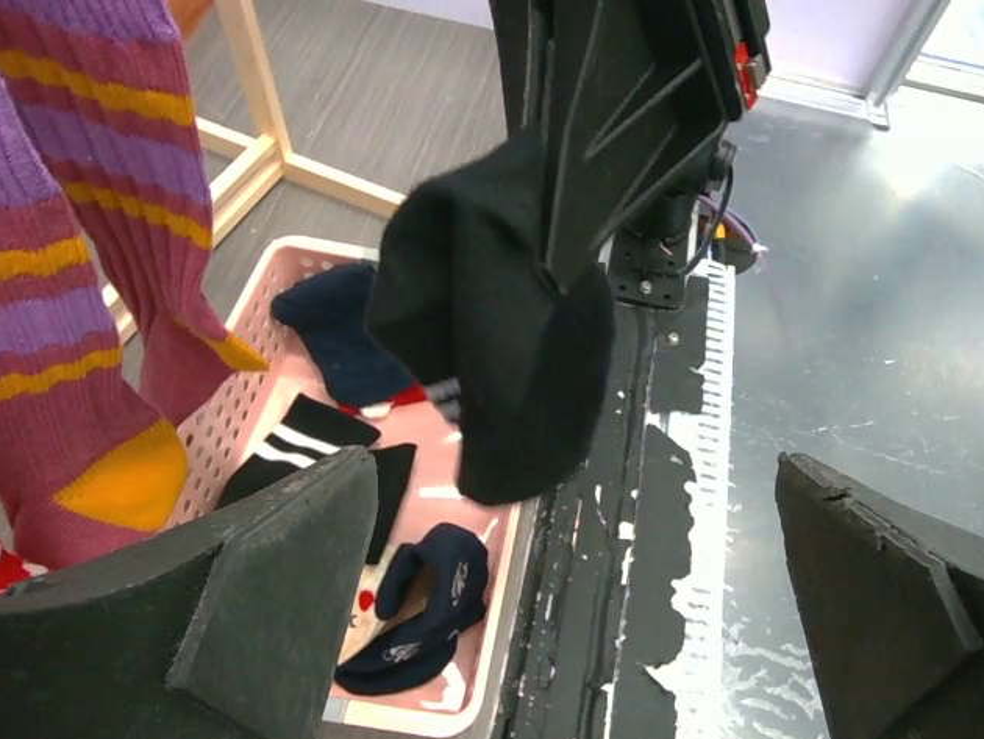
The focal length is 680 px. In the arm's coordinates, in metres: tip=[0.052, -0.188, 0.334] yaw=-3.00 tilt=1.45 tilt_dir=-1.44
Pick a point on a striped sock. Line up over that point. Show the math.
Striped sock: at (36, 413)
Going straight down, the gripper lands at: (510, 691)
Error right in the image ~ -0.174 m
Error up in the image ~ 0.047 m
Image right, in the arm's axes = (cos(yaw), sin(yaw)) = (cos(-3.00), sin(-3.00)) = (-0.990, -0.141)
Image up, in the arm's axes = (-sin(yaw), cos(yaw)) = (0.141, -0.990)
Move = error right * image right + error up * image up = -0.174 * (-0.990, -0.141) + 0.047 * (0.141, -0.990) = (0.179, -0.022) m
Target = tip + move = (0.052, -0.188) + (0.179, -0.022) = (0.231, -0.210) m
Distance to move = sqrt(0.179**2 + (-0.022)**2) = 0.180 m
Lined up before the move (within 0.02 m)? 0.180 >= 0.02, so no
